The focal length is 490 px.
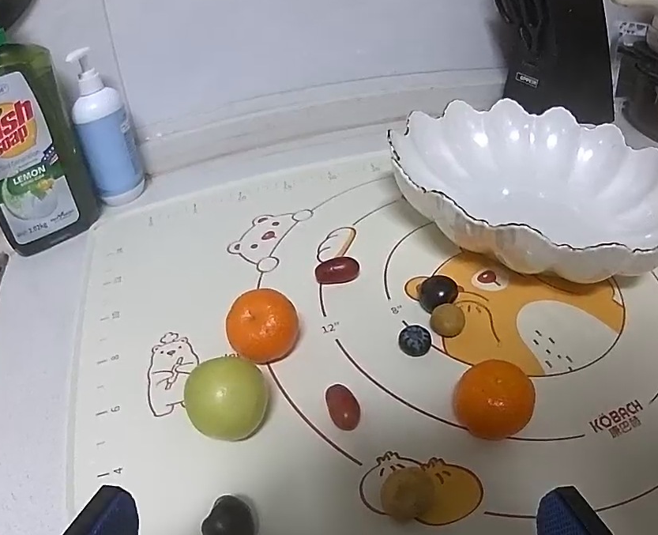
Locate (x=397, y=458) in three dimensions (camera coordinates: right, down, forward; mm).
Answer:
(39, 106, 255)

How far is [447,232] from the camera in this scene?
0.368 m

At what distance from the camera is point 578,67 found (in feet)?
1.854

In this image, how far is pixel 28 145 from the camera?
0.410m

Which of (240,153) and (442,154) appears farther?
(240,153)

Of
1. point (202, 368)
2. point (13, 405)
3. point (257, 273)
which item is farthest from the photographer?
point (257, 273)

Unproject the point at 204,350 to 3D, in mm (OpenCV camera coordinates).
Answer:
(-89, 57, 334)

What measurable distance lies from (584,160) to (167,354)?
1.508 ft

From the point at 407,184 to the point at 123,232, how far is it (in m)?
0.293

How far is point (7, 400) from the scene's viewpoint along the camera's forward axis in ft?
1.018

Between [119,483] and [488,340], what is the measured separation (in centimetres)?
26.0

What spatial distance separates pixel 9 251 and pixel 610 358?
61.9 cm

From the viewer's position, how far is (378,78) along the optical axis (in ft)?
2.069

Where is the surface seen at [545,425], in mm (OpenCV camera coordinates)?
(132, 92, 262)

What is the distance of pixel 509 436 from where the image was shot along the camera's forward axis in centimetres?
25.9

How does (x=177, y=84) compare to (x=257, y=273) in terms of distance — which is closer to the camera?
(x=257, y=273)

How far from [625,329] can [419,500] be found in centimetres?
22.1

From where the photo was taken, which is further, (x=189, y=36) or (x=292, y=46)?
(x=292, y=46)

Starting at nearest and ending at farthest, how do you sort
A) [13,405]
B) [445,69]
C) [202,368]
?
[202,368]
[13,405]
[445,69]

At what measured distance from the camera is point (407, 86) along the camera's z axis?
25.32 inches

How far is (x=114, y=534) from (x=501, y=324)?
30.1cm

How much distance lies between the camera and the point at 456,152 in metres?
0.497

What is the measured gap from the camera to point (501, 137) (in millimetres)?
505
